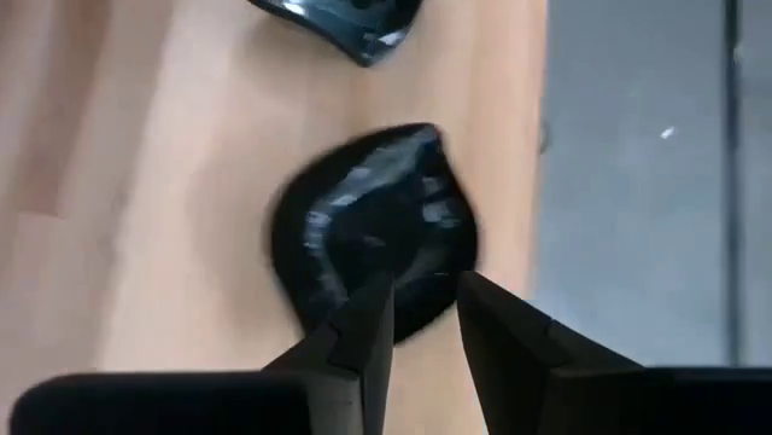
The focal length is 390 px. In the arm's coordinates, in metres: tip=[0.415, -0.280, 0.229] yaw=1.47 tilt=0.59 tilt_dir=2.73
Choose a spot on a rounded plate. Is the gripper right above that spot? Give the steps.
Rounded plate: pixel (375, 230)
Going straight down, the gripper lands at: (380, 289)
Offset right in the picture ≈ -0.006 m
Offset up in the picture ≈ 0.024 m
Picture right, in the arm's axes = (cos(yaw), sin(yaw)) = (cos(1.47), sin(1.47)) = (0.101, 0.995)
Picture up, in the arm's axes = (-sin(yaw), cos(yaw)) = (-0.995, 0.101)
Move = offset right × picture right + offset up × picture up = -0.006 × (0.101, 0.995) + 0.024 × (-0.995, 0.101) = (-0.024, -0.004) m
Goal = tip + move = (0.415, -0.280) + (-0.024, -0.004) = (0.391, -0.284) m
Distance to move = √((-0.024)² + (-0.004)²) = 0.024 m
Lined up (within 0.02 m)? 0.024 ≥ 0.02, so no
